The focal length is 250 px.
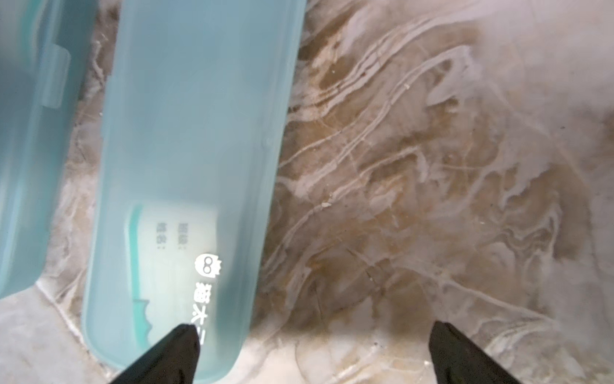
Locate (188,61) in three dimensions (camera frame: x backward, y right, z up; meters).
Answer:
(-0.107, -0.050, 0.051)

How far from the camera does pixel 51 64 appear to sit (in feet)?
0.366

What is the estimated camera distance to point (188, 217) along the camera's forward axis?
10.8cm

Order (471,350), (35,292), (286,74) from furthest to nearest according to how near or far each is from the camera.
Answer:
(35,292)
(286,74)
(471,350)

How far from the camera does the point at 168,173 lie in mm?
109

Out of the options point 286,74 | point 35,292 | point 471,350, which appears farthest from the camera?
point 35,292

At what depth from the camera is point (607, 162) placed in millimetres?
113

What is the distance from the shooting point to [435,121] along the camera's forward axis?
0.386 feet

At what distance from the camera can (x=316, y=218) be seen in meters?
0.123

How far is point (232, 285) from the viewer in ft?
0.356

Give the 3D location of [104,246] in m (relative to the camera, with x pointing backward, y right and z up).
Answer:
(-0.111, -0.089, -0.022)

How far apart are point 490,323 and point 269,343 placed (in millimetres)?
112

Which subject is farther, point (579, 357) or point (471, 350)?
point (579, 357)

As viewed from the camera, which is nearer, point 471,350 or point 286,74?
point 471,350

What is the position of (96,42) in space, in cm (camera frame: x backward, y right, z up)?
(-12.4, -10.1, 6.7)

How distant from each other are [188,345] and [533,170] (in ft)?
0.535

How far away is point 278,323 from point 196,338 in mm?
48

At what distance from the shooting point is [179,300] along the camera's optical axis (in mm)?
109

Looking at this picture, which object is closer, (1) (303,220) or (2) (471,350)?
(2) (471,350)

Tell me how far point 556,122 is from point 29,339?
28.6cm

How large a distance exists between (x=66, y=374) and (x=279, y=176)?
15.2 cm

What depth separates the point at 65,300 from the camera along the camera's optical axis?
0.133 m
